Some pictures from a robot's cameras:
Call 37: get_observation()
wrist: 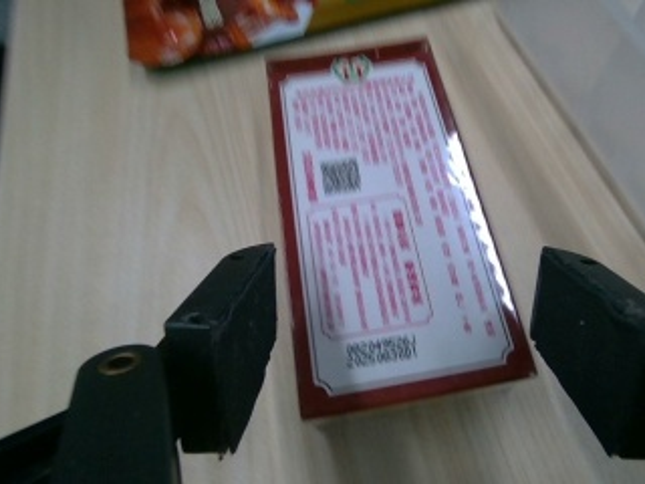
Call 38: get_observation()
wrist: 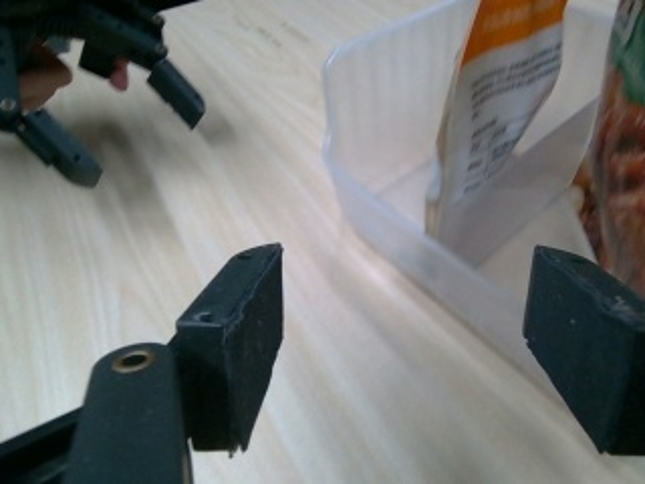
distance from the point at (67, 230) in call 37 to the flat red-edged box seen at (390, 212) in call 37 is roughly 0.115 meters
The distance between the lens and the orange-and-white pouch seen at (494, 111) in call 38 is 0.167 meters.
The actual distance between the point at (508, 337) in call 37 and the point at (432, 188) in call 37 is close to 0.049 meters.
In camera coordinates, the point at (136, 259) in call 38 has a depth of 0.260 meters.
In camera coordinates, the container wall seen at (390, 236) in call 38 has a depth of 0.212 meters.
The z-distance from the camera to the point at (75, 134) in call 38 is 0.348 meters.
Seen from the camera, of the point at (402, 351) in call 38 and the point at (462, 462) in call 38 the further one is the point at (402, 351) in call 38.
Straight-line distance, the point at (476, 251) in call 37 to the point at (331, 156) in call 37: 0.052 meters.
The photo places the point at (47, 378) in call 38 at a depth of 0.217 meters.
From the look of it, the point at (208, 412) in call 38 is 0.072 meters from the camera.
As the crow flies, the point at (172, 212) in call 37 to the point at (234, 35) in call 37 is 0.083 meters.
